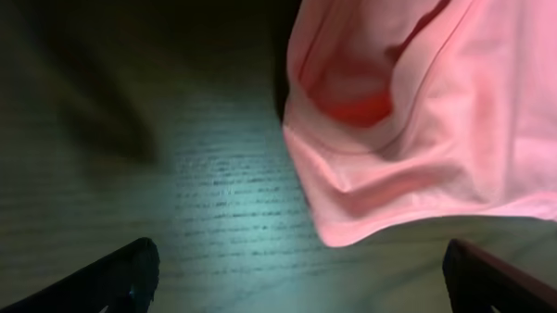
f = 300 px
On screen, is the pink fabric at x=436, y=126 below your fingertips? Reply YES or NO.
NO
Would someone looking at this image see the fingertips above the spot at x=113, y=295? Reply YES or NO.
YES
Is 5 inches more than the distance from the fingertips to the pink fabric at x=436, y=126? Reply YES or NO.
YES
